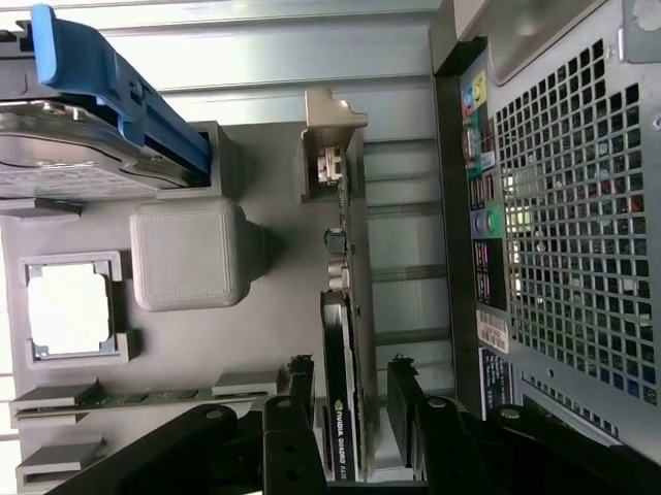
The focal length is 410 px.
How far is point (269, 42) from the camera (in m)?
0.25
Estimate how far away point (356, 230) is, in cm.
24.8
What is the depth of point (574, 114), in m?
0.14
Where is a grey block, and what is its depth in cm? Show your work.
Pixel: (260, 381)
Edge pixels: (215, 383), (276, 382)
Apparent size = √((276 - 215)² + (383 - 382)²) = 61 px
True size ≈ 3.6 cm
Depth = focal length × true size / apparent size = 410 × 3.6 / 61 = 24.2 cm
